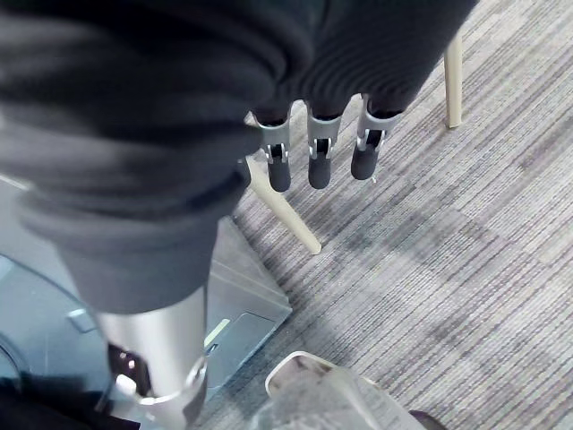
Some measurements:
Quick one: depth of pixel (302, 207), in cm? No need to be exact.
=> It's 61 centimetres away.
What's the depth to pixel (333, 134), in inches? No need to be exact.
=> Pixel (333, 134) sits about 6 inches away.
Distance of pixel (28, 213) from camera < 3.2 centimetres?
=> no
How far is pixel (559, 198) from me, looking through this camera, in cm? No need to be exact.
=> Around 39 centimetres.
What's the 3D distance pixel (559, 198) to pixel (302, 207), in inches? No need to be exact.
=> They're about 16 inches apart.
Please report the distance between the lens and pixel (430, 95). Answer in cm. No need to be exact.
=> Somewhere near 58 centimetres.
